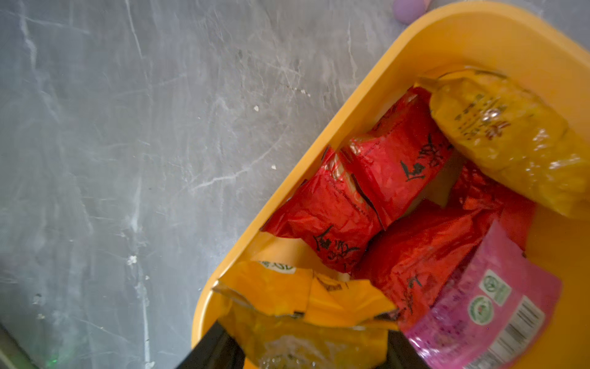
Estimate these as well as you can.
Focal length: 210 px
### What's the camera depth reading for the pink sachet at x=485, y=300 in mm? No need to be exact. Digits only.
108

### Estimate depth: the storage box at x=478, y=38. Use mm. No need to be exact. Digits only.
113

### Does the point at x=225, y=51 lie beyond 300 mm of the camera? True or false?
False.

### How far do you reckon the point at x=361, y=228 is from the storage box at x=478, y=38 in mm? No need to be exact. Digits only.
116

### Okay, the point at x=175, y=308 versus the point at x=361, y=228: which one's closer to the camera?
point at x=361, y=228

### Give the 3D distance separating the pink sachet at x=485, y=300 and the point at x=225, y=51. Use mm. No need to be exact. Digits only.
244

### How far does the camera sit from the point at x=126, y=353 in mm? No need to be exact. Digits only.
175

